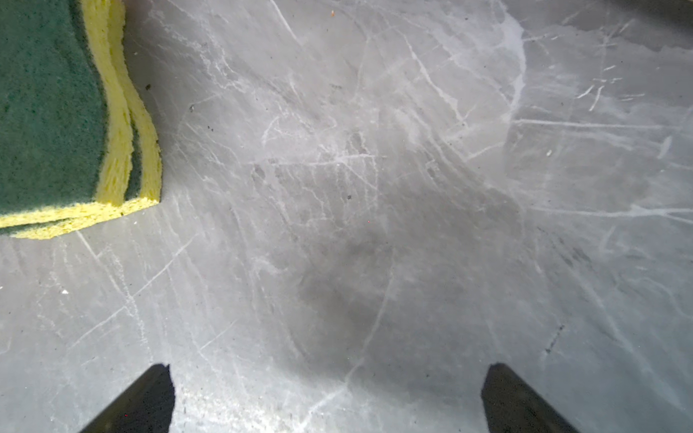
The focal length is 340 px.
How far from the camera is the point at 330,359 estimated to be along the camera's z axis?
15.5cm

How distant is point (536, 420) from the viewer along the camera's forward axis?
7.7cm

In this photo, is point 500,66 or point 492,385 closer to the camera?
point 492,385

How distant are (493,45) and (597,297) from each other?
11.7 centimetres

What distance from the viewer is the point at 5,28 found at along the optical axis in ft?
0.405

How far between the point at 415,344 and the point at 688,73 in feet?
0.562

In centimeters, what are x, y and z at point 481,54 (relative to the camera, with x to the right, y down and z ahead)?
(6.6, -7.5, 16.4)

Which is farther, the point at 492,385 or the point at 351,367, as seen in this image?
the point at 351,367

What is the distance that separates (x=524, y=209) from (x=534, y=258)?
0.067 feet

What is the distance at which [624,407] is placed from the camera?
0.481ft

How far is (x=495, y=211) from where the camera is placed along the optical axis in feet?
0.514

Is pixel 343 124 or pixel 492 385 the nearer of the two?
pixel 492 385

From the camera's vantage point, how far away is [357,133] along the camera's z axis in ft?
0.537

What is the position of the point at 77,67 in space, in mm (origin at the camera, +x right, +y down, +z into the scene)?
(-105, -54, 122)

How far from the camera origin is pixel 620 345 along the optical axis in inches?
5.85

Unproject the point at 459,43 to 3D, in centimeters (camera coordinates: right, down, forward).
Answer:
(5.6, -8.1, 16.5)

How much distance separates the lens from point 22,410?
0.161m

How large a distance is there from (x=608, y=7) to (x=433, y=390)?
0.618ft

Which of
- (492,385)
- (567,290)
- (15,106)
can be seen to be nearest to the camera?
(492,385)

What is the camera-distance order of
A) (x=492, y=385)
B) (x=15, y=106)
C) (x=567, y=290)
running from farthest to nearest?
(x=567, y=290) > (x=15, y=106) > (x=492, y=385)

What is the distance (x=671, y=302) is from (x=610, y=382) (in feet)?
0.135

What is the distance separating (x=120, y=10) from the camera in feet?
0.559
